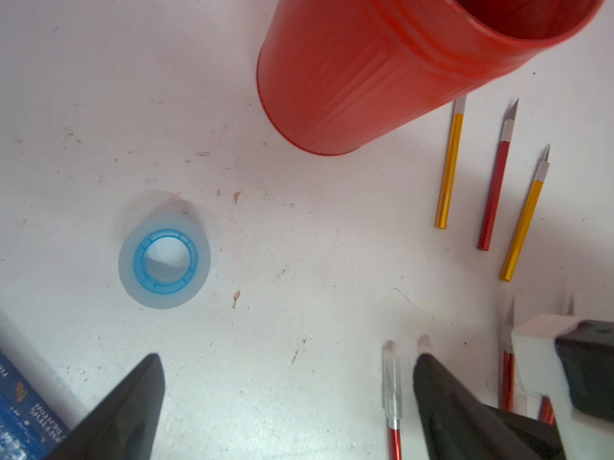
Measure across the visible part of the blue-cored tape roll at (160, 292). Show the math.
Physical span ~ 5.0 cm
Opposite edges: (118, 261), (210, 261)
Apparent span = 210 - 118 = 92 px
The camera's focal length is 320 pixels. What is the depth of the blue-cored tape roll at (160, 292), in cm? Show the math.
Distance from the camera = focal length * physical span / apparent span = 320 * 5.0 / 92 = 17.4 cm
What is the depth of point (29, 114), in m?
0.188
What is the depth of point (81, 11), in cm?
20.1
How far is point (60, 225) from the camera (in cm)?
18.6
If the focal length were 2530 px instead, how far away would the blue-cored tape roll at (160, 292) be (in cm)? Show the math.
Distance from the camera = focal length * physical span / apparent span = 2530 * 5.0 / 92 = 137.5 cm
